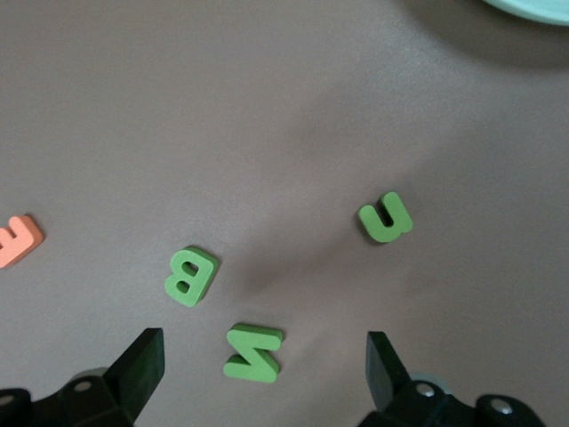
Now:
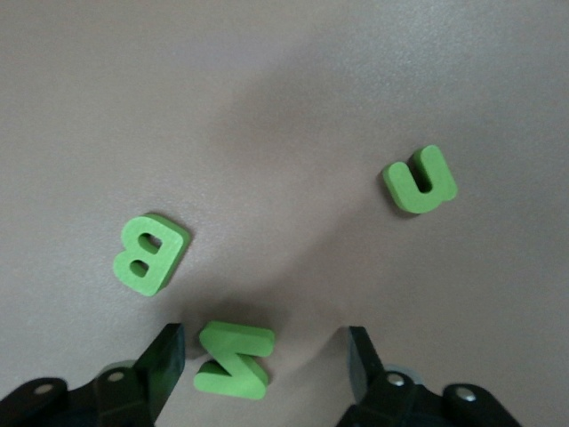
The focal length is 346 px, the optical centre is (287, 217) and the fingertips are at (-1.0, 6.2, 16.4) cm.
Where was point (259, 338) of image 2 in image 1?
[270, 337]
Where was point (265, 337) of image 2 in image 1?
[274, 336]
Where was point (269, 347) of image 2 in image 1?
[278, 343]
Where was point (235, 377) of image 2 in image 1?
[253, 366]
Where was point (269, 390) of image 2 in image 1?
[279, 376]
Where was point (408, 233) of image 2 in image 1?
[379, 256]
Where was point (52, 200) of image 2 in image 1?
[121, 239]
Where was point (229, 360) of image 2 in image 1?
[249, 353]
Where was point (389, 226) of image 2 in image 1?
[365, 251]
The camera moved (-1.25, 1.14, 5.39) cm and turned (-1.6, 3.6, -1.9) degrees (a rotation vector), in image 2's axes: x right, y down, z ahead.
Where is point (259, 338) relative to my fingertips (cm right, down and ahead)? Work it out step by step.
Same point in image 1: (270, 337)
Lens distortion: small, but the shift is too small to rely on once the turn is undone
Depth by eye ≈ 14.6 cm
Right of the camera = (x - centre x) × depth / focal length = (259 - 287) × 14.6 / 346 = -1.2 cm
Down from the camera = (y - centre y) × depth / focal length = (338 - 217) × 14.6 / 346 = 5.1 cm
Offset = (right, down, depth) - fingertips = (-1.2, 5.1, 14.6) - (-1.0, 6.2, 16.4) = (-0.2, -1.1, -1.8) cm
Between the fingers? maybe
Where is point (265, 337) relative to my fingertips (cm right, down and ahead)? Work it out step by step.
Same point in image 1: (274, 336)
Lens distortion: small
With the camera's turn undone = (274, 336) rotated by (1.6, -3.6, 1.9) degrees = (249, 325)
Parallax in x = 249 - 265 = -16 px
Pixels from centre = 249 - 287 = -38 px
Depth = (focal length × move right - pixels from centre × move ahead) / parallax = (346 × (-1.25) - (-38) × 5.39) / (-16) = (-432.5 - (-204.82)) / (-16) = -227.68 / (-16) = 14.2 cm
Right of the camera = (x - centre x) × depth / focal length = (265 - 287) × 14.2 / 346 = -0.9 cm
Down from the camera = (y - centre y) × depth / focal length = (337 - 217) × 14.2 / 346 = 4.9 cm
Offset = (right, down, depth) - fingertips = (-0.9, 4.9, 14.2) - (-1.0, 6.2, 16.4) = (0.1, -1.3, -2.2) cm
Between the fingers? maybe
